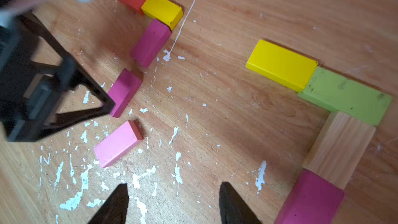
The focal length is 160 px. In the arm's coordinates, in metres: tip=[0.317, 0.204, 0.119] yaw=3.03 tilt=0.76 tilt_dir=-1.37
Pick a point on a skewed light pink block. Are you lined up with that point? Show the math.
Skewed light pink block: pixel (119, 143)
Going straight down, the gripper lands at: (200, 169)
Gap right in the image ≈ -0.104 m
Gap up in the image ≈ 0.027 m
Image right, in the arm's axes = (cos(yaw), sin(yaw)) = (cos(3.03), sin(3.03)) = (-0.994, 0.111)
Image up, in the arm's axes = (-sin(yaw), cos(yaw)) = (-0.111, -0.994)
Move = gap right · image right + gap up · image up = -0.104 · (-0.994, 0.111) + 0.027 · (-0.111, -0.994) = (0.100, -0.038) m
Target = tip + move = (0.317, 0.204) + (0.100, -0.038) = (0.417, 0.166) m
Length of the move = √(0.100² + (-0.038)²) = 0.107 m
Lined up (within 0.02 m)? 0.107 ≥ 0.02, so no
